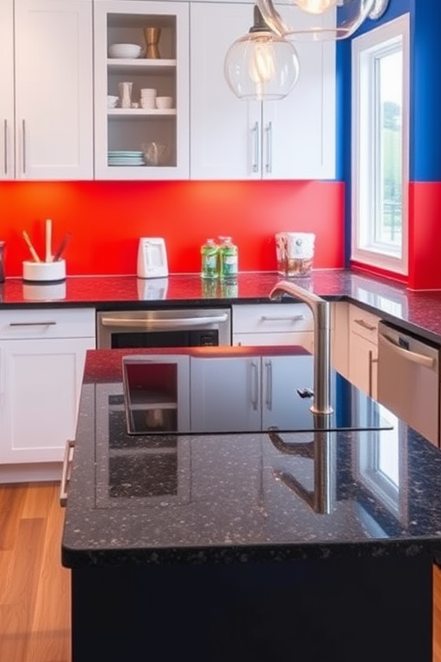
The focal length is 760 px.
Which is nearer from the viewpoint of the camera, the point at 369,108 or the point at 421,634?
the point at 421,634

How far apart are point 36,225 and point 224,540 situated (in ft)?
10.5

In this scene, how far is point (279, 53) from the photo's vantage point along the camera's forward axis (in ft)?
6.42

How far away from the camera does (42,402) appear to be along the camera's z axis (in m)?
3.52

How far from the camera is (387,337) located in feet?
10.3

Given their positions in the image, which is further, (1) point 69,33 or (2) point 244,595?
(1) point 69,33

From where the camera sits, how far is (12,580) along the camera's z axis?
109 inches

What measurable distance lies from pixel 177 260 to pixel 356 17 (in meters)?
2.83

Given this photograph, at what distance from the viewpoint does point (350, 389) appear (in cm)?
193

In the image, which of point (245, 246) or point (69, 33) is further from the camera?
point (245, 246)

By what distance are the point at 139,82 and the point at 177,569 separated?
324cm

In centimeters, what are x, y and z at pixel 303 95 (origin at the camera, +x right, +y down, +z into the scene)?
(44, -125, 394)

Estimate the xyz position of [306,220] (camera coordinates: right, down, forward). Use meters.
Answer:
(0.49, -0.65, 4.36)

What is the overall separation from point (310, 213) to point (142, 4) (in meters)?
1.50

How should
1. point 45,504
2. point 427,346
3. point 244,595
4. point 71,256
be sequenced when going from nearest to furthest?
point 244,595, point 427,346, point 45,504, point 71,256

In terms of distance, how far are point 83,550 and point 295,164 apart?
10.5ft

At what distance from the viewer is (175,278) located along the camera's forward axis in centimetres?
409

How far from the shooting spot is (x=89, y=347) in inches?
138

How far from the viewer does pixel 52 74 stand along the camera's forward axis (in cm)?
363

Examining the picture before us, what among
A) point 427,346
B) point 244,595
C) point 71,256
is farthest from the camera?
point 71,256

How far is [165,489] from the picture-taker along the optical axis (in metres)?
1.31

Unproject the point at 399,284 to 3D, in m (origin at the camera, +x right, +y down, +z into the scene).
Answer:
(0.88, -0.24, 3.80)

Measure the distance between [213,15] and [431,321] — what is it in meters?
1.97
